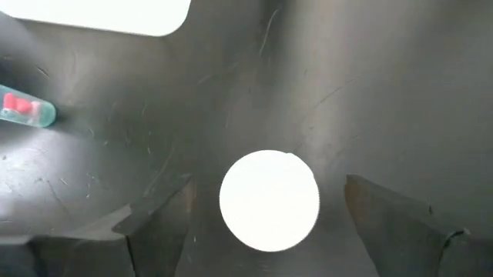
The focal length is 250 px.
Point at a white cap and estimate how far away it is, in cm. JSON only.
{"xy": [269, 201], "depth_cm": 11.4}
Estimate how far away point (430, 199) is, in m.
0.168
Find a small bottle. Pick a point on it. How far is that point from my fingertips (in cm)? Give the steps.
Where the fingertips would meet: at (271, 184), depth: about 11.0 cm
Small bottle: at (27, 111), depth: about 18.3 cm
Forward = object depth - fingertip depth = 18.3 - 11.0 = 7.3 cm
Right of the fingertips: about -17.4 cm
Down from the fingertips: about -4.0 cm
Straight-line distance = sqrt(forward^2 + right^2 + down^2) = sqrt(7.3^2 + (-17.4)^2 + (-4.0)^2) = 19.3 cm
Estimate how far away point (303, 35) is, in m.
0.194
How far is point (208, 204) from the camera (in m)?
0.181
